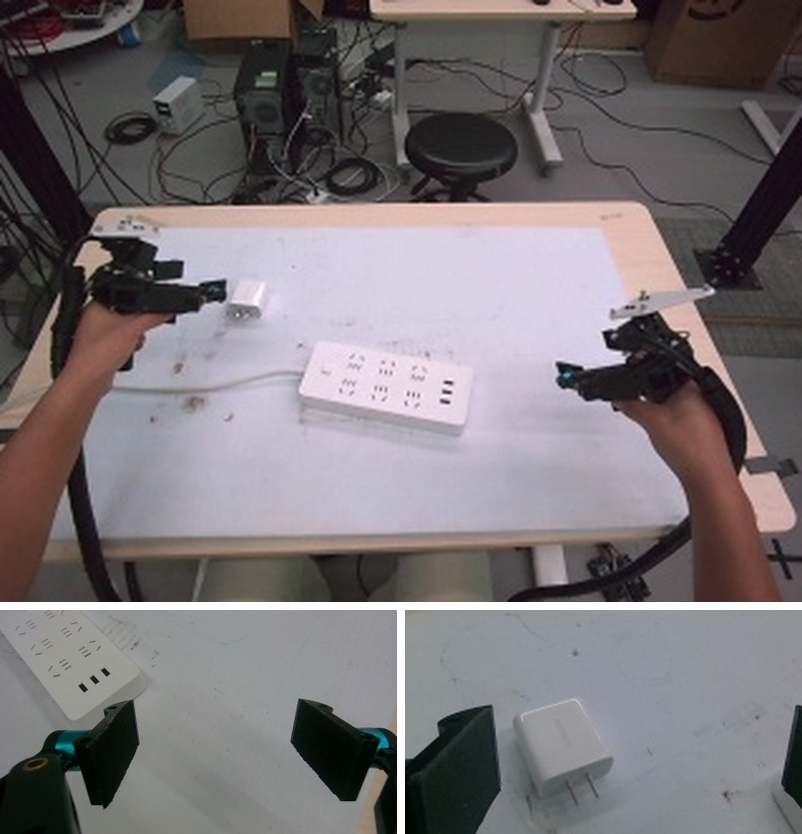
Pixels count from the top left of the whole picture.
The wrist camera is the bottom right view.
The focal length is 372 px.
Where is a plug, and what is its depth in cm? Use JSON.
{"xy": [565, 745], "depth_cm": 21.6}
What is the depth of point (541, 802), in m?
0.221
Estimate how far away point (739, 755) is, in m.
0.260
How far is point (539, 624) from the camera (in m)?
0.308
